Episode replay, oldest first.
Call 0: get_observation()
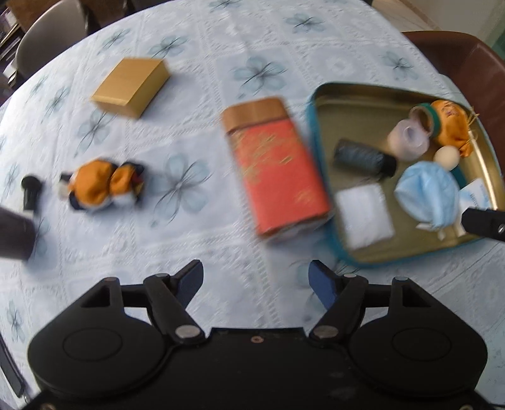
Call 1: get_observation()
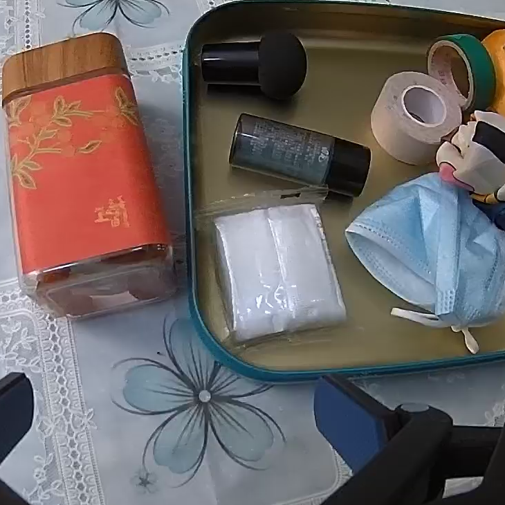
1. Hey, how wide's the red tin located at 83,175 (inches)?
2.4
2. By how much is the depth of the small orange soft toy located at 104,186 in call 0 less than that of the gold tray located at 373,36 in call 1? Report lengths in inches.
3.1
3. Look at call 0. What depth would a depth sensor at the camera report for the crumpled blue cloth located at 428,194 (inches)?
8.3
